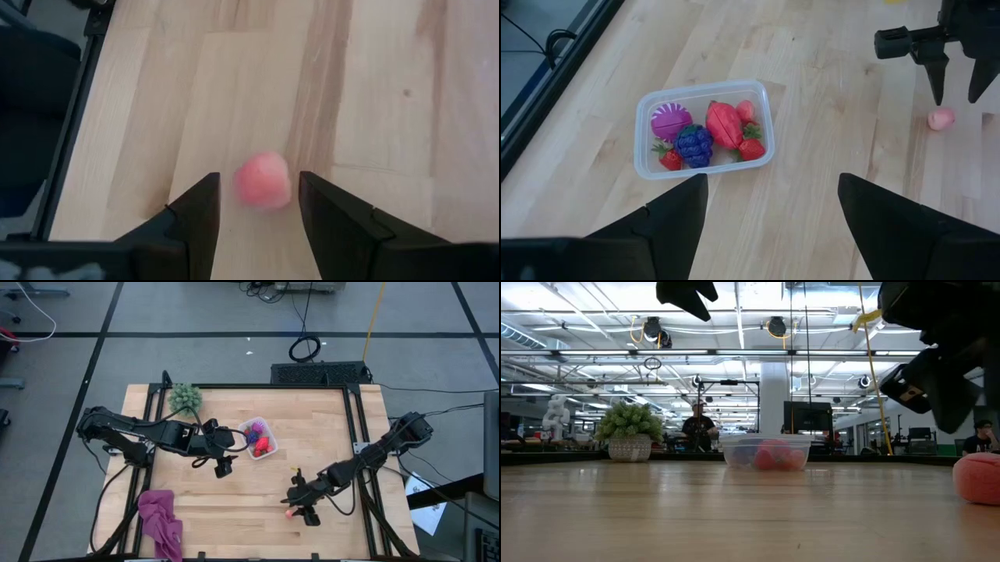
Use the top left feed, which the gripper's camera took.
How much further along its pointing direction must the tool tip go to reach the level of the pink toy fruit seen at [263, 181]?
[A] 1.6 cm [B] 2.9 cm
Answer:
[B] 2.9 cm
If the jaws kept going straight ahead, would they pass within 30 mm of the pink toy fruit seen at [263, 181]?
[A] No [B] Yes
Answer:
[B] Yes
